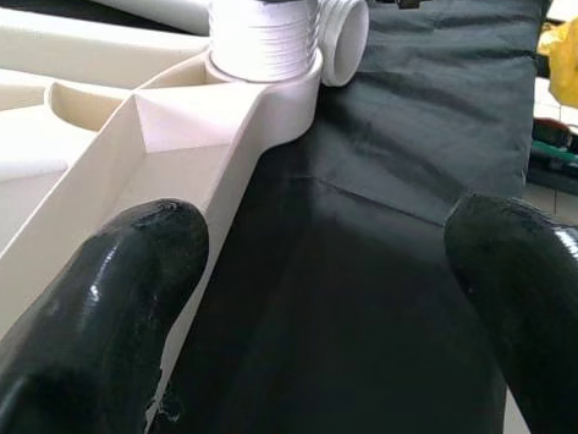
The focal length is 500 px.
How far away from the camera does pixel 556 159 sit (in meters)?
1.12

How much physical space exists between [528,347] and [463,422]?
127mm

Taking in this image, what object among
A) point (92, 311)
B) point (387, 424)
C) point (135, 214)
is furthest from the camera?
point (387, 424)

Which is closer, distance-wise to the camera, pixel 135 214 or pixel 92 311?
pixel 92 311

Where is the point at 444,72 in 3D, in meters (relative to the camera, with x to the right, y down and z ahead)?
(0.106, -0.099, 0.338)

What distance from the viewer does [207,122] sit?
8.92 inches

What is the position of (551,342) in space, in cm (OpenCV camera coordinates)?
(3.7, 1.8, 7.0)

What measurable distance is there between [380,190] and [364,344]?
0.09m

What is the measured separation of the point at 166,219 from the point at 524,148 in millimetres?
253

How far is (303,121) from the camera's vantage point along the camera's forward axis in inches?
9.92

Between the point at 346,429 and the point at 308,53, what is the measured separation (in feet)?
0.54

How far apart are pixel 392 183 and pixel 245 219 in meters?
0.08

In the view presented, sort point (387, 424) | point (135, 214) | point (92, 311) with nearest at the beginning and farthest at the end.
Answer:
1. point (92, 311)
2. point (135, 214)
3. point (387, 424)

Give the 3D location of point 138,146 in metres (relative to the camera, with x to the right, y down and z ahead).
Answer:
(-0.068, -0.032, 0.224)

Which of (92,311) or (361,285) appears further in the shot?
(361,285)

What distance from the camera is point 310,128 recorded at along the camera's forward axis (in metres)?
0.29

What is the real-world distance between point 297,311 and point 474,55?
0.25m

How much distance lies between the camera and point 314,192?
0.27m

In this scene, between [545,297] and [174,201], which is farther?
[174,201]

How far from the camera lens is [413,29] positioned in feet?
1.27

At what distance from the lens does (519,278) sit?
77 millimetres

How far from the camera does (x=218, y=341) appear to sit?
0.20m

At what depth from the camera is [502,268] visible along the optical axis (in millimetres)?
82
